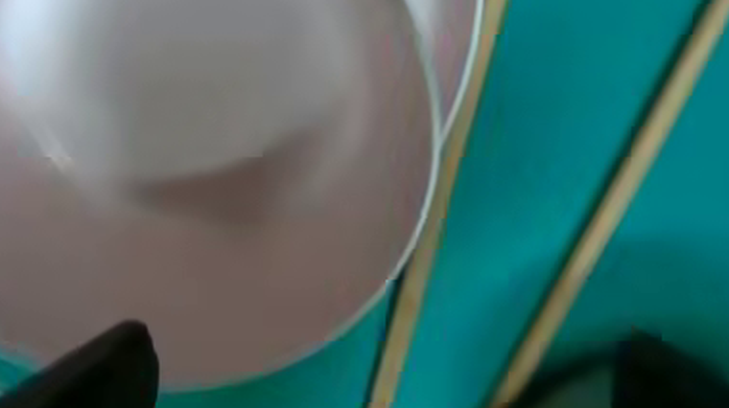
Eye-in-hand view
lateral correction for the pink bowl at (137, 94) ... left
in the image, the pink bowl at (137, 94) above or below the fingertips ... above
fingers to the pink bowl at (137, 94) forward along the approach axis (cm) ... 8.3
